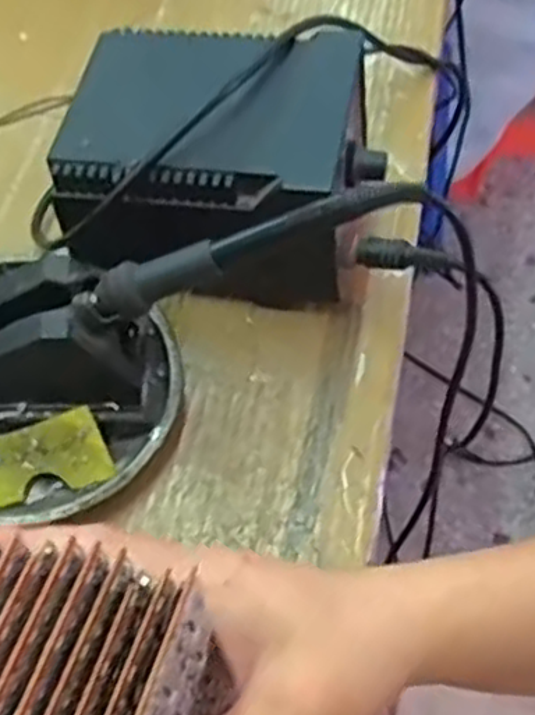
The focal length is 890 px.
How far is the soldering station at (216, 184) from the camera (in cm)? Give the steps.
Edge pixels: (48, 167), (384, 167)
Physical size ≈ 17.4 cm
Size in pixels = 384 - 48 = 336 px
Distance = focal length · physical size / size in pixels = 890 · 17.4 / 336 = 46.1 cm
